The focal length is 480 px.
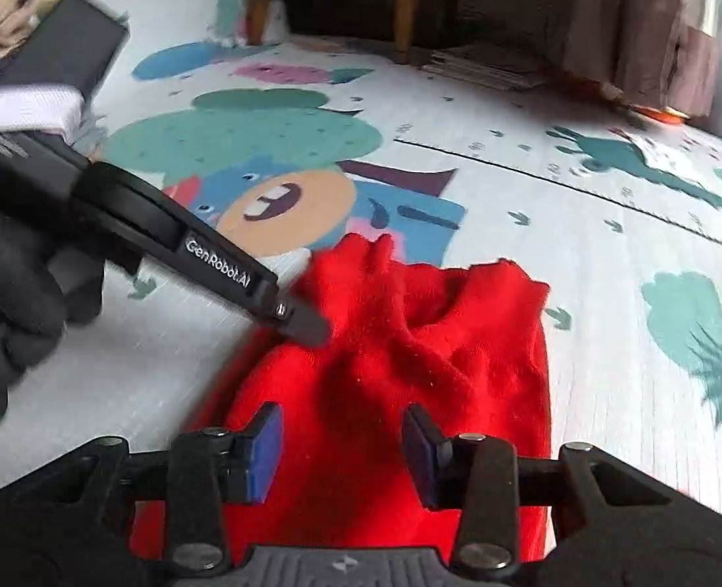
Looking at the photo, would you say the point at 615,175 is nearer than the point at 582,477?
No

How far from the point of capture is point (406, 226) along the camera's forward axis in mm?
410

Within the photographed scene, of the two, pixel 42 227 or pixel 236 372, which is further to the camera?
pixel 236 372

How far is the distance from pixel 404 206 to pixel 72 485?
15.66 inches

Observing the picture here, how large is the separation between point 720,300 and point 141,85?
2.957ft

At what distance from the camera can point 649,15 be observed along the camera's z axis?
51.9 centimetres

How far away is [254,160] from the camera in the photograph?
499mm

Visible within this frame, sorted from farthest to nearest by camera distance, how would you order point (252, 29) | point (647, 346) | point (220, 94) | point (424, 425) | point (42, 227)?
point (252, 29)
point (220, 94)
point (647, 346)
point (42, 227)
point (424, 425)

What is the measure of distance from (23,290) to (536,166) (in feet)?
1.806

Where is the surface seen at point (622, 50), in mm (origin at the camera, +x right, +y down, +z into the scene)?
(489, -449, 734)

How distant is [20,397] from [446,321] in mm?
258

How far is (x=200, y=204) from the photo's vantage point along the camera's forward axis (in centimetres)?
42.0

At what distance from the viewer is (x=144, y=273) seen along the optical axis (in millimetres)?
333

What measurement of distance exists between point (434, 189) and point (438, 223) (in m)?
0.067

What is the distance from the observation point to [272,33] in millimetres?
1095

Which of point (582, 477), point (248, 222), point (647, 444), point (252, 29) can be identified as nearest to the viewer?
point (582, 477)

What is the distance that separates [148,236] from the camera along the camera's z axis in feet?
0.462

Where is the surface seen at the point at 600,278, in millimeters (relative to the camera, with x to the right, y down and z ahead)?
(201, -13, 377)

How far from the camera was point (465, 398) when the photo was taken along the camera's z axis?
0.228 m

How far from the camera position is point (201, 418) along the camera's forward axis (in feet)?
0.777

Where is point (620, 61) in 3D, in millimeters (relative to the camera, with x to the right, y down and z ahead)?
(487, -429, 744)

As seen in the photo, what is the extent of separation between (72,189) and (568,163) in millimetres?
587

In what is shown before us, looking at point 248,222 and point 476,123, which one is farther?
point 476,123
